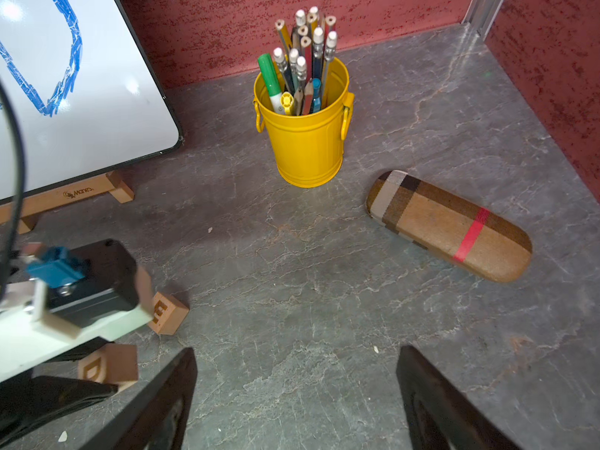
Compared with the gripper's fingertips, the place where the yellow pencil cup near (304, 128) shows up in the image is higher.
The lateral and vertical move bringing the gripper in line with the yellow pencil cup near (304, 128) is 0.8 centimetres right and 5.2 centimetres up.
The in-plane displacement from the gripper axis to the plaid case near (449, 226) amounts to 15.3 centimetres right and 3.0 centimetres down.
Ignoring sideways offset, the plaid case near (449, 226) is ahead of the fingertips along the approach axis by 16.2 centimetres.
